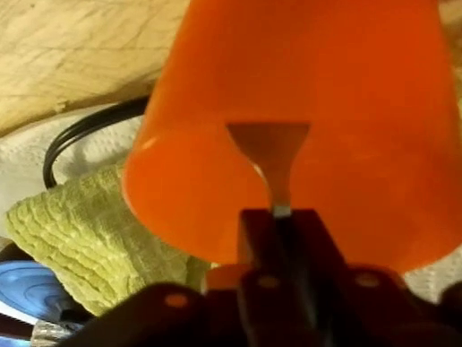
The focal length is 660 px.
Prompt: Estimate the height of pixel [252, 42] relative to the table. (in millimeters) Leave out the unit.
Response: 57

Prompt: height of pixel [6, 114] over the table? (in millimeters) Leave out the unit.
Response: 0

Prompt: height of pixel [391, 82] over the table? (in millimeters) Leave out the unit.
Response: 63

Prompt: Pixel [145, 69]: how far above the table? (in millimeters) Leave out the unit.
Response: 0

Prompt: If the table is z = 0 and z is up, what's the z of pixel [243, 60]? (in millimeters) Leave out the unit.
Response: 61

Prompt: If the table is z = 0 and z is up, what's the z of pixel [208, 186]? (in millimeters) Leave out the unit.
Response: 69

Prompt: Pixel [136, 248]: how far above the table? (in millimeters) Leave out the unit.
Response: 45

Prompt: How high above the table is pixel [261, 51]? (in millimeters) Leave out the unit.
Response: 60

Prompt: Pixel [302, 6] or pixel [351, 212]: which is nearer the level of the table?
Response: pixel [302, 6]

